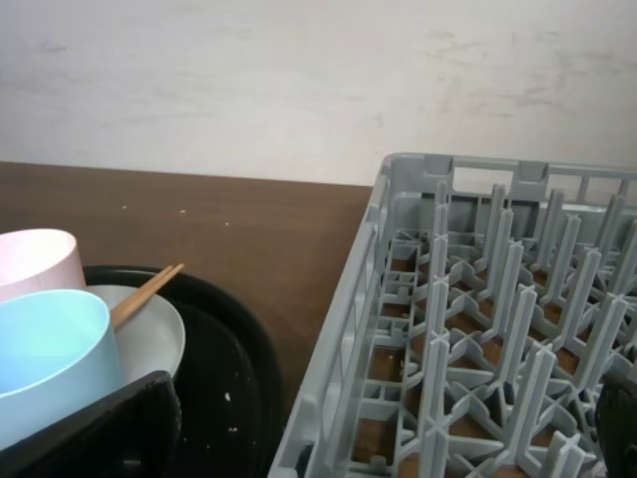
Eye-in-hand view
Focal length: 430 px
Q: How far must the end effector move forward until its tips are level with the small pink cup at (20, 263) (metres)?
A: About 0.195 metres.
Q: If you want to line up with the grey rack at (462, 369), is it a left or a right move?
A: Right.
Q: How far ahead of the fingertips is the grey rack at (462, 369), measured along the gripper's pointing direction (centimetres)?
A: About 16.6 centimetres.
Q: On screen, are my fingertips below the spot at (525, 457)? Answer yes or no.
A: No.
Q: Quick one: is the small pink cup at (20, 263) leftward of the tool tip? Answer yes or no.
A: Yes.
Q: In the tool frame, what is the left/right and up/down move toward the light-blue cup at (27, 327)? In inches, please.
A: 8.0 inches left, 3.0 inches down.
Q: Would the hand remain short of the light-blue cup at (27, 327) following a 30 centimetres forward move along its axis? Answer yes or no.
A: No.
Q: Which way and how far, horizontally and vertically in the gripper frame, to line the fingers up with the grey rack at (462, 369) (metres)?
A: 0.056 metres right, 0.139 metres down.
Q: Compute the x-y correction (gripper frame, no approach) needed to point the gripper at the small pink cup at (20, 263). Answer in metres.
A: 0.258 metres left, 0.071 metres down.
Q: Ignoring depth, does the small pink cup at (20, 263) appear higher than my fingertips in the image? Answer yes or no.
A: Yes.
